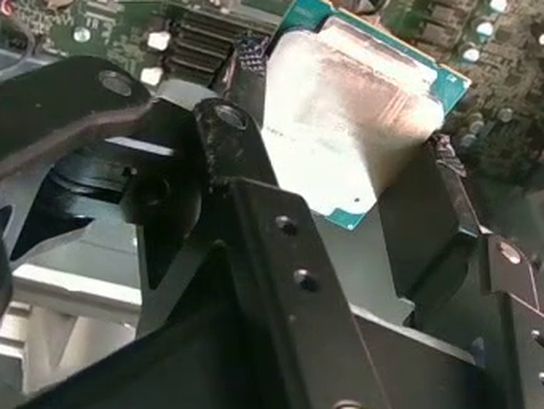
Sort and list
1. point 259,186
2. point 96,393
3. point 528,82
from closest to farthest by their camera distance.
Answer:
point 96,393 < point 259,186 < point 528,82

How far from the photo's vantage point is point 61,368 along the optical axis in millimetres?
401

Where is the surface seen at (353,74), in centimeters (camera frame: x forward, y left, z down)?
(13.6, -1.8, -2.8)

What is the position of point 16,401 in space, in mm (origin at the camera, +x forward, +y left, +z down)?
(64, 25, 19)

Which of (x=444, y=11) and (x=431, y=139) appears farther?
(x=444, y=11)

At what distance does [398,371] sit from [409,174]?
0.07 meters

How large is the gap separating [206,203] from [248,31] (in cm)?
23.4

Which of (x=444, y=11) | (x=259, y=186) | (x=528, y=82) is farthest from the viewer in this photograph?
(x=528, y=82)

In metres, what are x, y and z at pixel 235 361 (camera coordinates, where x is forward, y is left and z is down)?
(0.074, 0.004, 0.018)

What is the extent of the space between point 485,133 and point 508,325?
27.5 cm

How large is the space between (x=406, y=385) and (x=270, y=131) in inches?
3.11

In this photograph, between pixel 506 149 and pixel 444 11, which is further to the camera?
pixel 506 149

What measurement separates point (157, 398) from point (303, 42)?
88 millimetres

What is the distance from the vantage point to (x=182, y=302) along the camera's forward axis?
95mm

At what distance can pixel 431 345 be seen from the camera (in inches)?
3.55

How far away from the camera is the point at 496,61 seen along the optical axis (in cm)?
31.9

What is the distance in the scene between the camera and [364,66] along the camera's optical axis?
13.5 centimetres

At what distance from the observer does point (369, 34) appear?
133mm

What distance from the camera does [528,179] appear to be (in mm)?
354

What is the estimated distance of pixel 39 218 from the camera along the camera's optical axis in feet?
0.33

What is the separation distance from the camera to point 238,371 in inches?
2.86

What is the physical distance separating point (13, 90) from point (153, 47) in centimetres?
22.9

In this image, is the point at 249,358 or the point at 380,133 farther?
the point at 380,133
